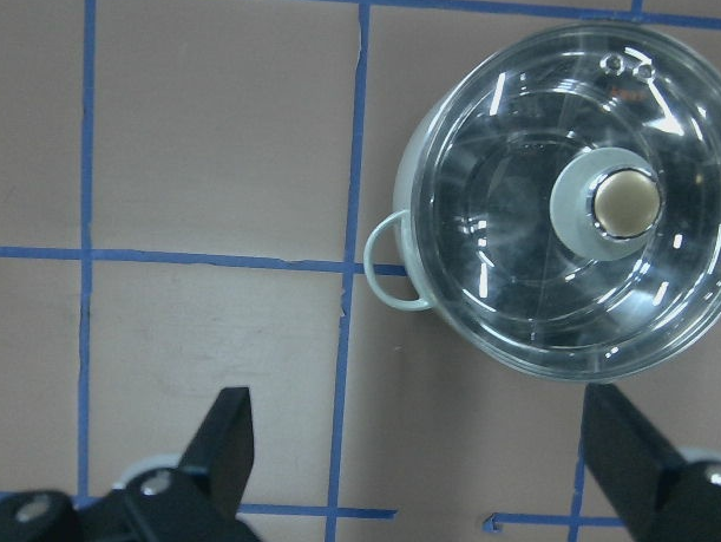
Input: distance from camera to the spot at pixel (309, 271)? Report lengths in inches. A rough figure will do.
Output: Close to 20 inches.
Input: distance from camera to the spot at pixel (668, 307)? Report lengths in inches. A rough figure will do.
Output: Close to 16 inches.
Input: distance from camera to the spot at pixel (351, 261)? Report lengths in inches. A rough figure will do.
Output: Close to 20 inches.
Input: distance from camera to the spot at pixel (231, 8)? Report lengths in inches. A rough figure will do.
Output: Close to 19 inches.
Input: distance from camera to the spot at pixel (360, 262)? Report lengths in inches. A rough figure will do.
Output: Close to 20 inches.
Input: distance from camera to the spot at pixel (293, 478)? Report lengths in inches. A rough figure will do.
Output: Close to 21 inches.
